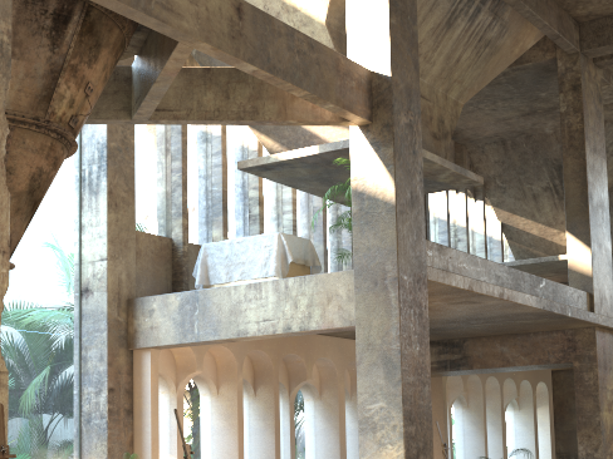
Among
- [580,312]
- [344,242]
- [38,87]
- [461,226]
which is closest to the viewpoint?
[38,87]

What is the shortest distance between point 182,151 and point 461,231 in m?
9.86

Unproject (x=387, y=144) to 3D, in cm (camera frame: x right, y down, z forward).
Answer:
(97, -100, 1318)

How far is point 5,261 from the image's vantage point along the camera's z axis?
7228mm

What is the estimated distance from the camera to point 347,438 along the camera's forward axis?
20242mm

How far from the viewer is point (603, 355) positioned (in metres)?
19.0

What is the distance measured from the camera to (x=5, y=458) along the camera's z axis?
6.58 meters

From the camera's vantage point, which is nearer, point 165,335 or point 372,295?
point 372,295

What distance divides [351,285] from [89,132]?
4806 millimetres

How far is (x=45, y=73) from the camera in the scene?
10.4m

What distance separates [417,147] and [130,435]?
5.69 meters

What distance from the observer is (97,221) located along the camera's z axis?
15677 mm

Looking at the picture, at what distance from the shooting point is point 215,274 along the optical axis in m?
15.7

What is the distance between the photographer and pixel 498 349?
1980cm

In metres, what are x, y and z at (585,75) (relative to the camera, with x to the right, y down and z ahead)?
(5.06, -2.77, 19.98)

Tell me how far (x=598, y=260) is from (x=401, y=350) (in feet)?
26.0

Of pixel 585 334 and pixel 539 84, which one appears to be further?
pixel 539 84

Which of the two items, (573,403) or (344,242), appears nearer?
(344,242)

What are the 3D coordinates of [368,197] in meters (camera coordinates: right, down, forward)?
(0.75, -0.37, 13.21)

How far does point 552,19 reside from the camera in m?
18.8

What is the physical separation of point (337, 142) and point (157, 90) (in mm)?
4540

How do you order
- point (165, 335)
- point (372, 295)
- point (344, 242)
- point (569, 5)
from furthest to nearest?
point (344, 242) → point (569, 5) → point (165, 335) → point (372, 295)

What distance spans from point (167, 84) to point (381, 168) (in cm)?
278
